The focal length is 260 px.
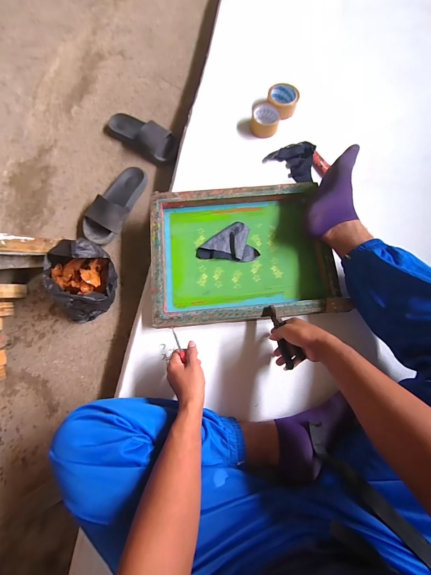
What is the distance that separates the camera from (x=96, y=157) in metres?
0.873

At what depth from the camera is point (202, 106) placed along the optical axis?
82.8 cm

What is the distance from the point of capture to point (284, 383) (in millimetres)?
605

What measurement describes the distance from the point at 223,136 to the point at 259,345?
2.046 ft

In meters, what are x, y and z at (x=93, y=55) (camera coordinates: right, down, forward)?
(-0.463, -0.877, 0.996)

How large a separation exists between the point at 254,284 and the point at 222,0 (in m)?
1.090

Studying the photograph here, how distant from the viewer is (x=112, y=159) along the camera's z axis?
2.853 ft

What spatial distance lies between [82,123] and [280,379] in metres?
1.024

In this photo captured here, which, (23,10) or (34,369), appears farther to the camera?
(23,10)

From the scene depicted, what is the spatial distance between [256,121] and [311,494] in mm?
910

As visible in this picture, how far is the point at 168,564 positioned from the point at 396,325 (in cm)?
52.0

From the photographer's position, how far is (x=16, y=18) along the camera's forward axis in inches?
40.94

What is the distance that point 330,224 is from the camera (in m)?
0.626

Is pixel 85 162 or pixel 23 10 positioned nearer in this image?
pixel 85 162

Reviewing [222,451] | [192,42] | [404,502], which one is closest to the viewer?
[404,502]

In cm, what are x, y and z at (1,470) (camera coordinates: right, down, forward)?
(-50.7, 43.3, 62.4)

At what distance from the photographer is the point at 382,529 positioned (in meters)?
0.385

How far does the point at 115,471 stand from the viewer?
1.377 ft

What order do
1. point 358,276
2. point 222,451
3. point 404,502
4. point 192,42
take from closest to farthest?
point 404,502
point 222,451
point 358,276
point 192,42

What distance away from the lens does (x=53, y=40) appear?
992 mm

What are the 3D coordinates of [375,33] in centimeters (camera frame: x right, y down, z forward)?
(53.6, -85.0, 87.9)

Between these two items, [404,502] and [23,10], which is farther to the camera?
[23,10]

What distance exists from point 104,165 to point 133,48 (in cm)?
53.1
